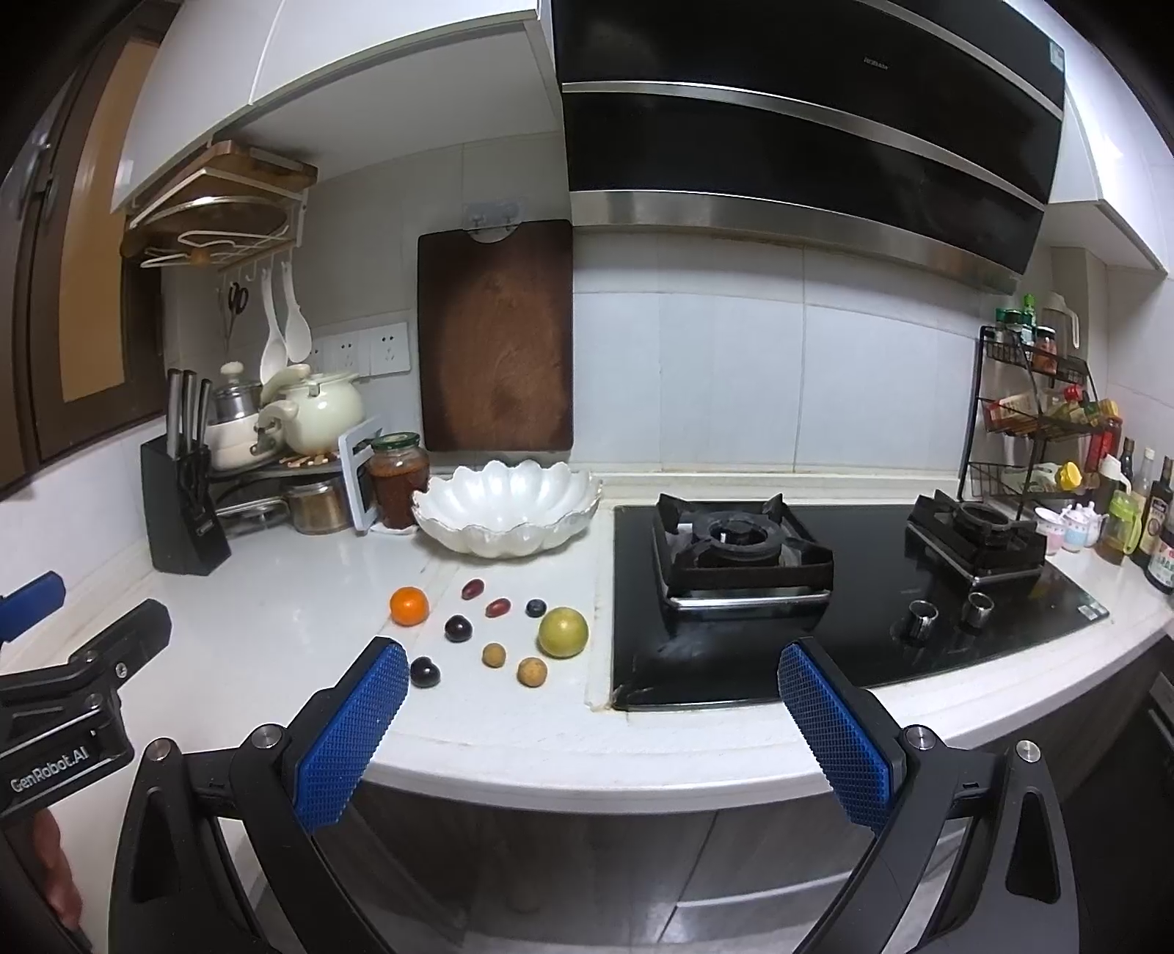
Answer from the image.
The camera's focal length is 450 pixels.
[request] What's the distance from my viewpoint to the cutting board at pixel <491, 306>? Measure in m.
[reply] 0.681m
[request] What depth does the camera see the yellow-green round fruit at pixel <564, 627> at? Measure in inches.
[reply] 16.1in
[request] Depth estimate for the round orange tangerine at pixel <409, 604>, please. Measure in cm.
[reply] 45.6cm
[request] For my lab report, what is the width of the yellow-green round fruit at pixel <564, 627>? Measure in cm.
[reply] 4.6cm
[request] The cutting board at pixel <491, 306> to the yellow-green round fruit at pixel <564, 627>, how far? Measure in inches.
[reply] 21.1in
